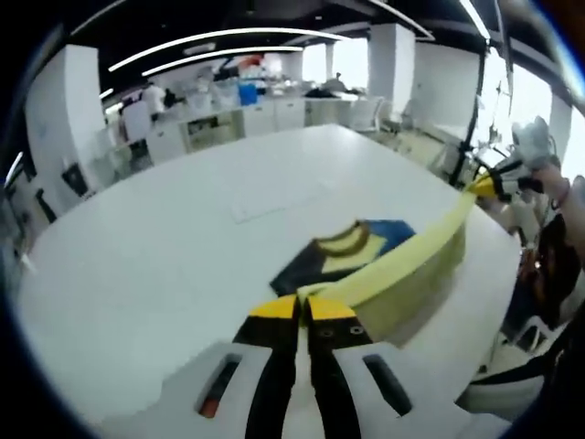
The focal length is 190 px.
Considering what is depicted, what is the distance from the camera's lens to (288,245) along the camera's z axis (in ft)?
1.275

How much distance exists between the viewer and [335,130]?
3.281 ft

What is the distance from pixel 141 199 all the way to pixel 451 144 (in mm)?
2477

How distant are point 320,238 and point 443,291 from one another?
11.27 inches

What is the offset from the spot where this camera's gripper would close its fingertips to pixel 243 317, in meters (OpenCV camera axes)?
(-0.088, 0.113, 0.146)

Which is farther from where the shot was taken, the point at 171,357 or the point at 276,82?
the point at 276,82

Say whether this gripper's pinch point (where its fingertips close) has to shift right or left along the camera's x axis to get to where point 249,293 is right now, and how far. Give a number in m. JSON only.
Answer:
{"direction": "left", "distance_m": 0.083}

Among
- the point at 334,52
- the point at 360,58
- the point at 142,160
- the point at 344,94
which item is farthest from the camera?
the point at 334,52

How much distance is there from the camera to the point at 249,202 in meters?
0.500

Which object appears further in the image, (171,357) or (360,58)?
(360,58)

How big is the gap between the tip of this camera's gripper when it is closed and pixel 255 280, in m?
0.226

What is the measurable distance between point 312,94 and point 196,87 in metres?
4.496

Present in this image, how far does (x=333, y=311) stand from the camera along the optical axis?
8.9 cm

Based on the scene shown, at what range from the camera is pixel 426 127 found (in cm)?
348.1

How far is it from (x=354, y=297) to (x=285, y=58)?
6.563 metres

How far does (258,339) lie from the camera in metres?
0.067

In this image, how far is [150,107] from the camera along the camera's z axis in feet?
8.133

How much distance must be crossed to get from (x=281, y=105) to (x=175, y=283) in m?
2.298

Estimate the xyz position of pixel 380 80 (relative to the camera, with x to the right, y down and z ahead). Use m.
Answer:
(1.772, -2.952, 3.232)

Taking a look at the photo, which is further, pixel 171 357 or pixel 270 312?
pixel 171 357

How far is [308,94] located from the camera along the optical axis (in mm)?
2318

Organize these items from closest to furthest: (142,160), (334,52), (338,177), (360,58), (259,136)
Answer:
(338,177) → (259,136) → (142,160) → (360,58) → (334,52)

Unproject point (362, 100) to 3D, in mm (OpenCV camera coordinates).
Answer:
(809, -1493, 2101)

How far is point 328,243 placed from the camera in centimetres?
38.6

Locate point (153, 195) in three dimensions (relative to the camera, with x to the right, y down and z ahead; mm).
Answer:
(-526, -73, 547)

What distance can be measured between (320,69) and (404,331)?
20.244 ft

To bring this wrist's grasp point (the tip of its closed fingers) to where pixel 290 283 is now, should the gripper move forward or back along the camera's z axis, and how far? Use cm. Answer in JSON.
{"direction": "forward", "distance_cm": 19.3}
